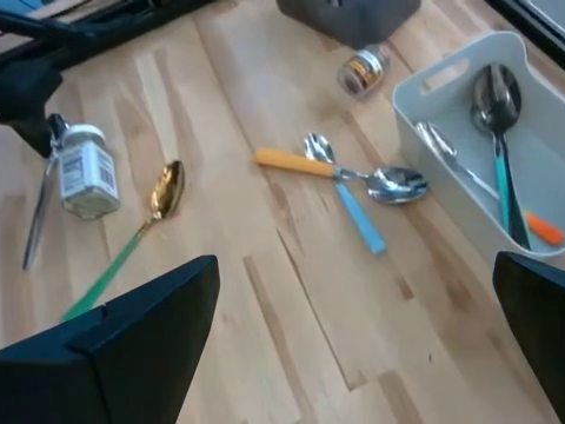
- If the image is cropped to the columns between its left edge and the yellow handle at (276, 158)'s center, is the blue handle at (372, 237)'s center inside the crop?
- no
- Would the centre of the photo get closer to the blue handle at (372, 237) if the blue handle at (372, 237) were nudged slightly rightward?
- no
